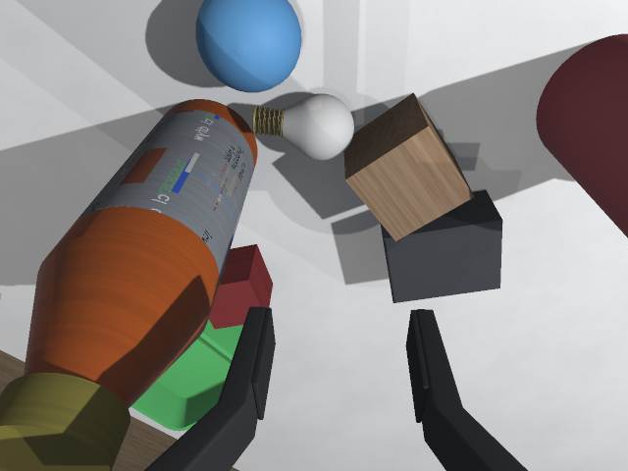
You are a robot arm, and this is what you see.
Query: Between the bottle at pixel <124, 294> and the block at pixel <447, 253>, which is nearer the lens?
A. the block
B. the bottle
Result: B. the bottle
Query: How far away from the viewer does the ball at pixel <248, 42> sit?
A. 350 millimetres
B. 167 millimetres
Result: B. 167 millimetres
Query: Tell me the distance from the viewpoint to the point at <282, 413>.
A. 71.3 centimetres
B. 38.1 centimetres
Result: B. 38.1 centimetres
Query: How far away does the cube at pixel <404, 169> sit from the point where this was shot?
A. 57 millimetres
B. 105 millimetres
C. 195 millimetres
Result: C. 195 millimetres
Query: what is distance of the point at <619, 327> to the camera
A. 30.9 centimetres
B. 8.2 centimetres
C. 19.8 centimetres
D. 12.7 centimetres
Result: A. 30.9 centimetres
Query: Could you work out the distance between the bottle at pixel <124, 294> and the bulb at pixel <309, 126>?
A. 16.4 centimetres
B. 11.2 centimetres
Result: B. 11.2 centimetres
